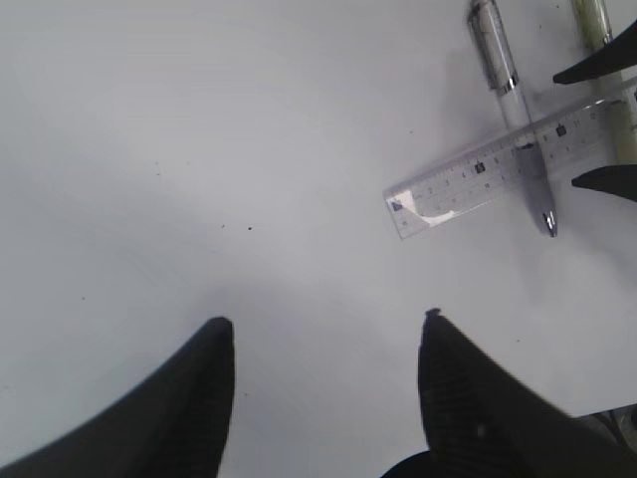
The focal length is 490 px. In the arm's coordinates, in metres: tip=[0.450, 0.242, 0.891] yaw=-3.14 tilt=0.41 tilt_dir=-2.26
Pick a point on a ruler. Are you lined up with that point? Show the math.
Ruler: at (498, 174)
Spot straight below the gripper: (258, 276)
Error right in the picture: about 0.125 m
Error up in the picture: about 0.050 m
Picture right, in the arm's axes = (cos(yaw), sin(yaw)) = (cos(-3.14), sin(-3.14)) = (-1.000, -0.002)
Picture up, in the arm's axes = (-sin(yaw), cos(yaw)) = (0.002, -1.000)
Move = error right * picture right + error up * picture up = 0.125 * (-1.000, -0.002) + 0.050 * (0.002, -1.000) = (-0.125, -0.050) m
New position = tip + move = (0.450, 0.242) + (-0.125, -0.050) = (0.325, 0.192) m
Length of the move = sqrt((-0.125)^2 + (-0.050)^2) = 0.135 m
Lined up (within 0.02 m)? 0.135 >= 0.02, so no
